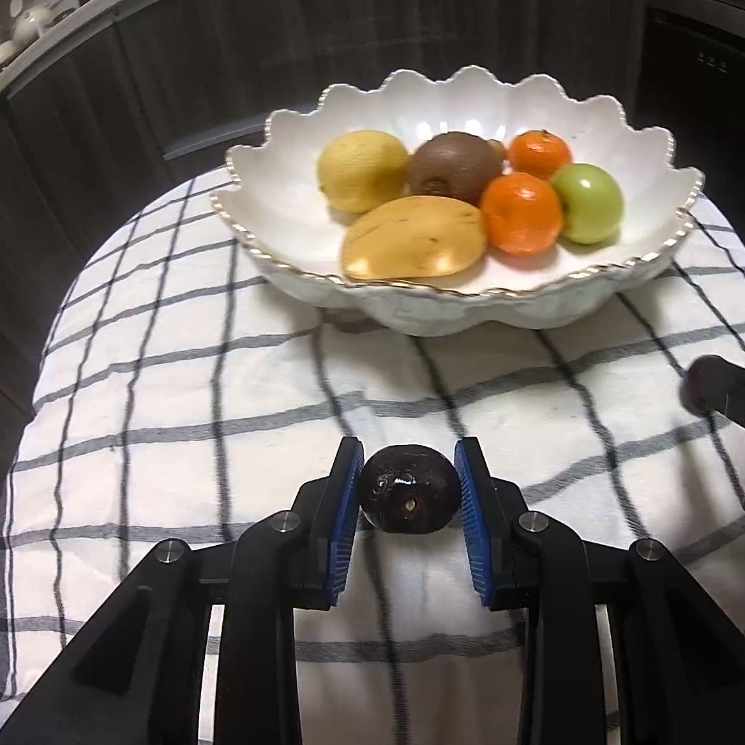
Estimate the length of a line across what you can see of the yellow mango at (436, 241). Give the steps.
Physical span ≈ 7.5 cm
Opposite edges: (345, 234), (488, 245)
Span in the image = √((488 − 345)² + (245 − 234)²) = 143 px
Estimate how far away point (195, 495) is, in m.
0.149
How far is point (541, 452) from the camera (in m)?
0.153
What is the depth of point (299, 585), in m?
0.061
